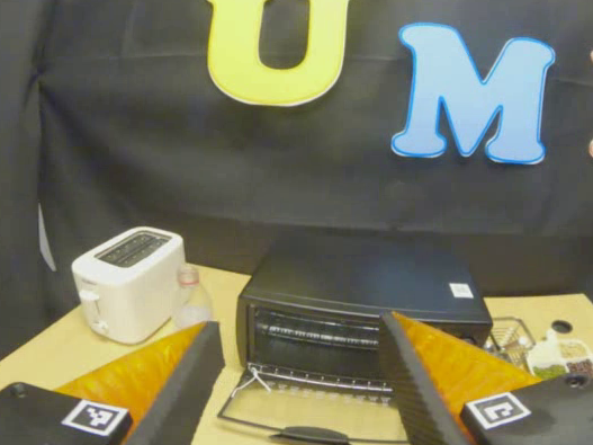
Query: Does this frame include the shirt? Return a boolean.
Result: False
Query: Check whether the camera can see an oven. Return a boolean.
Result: True
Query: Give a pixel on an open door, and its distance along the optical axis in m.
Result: (312, 430), 0.435 metres
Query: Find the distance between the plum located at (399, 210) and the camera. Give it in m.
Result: The camera can't see the plum from here.
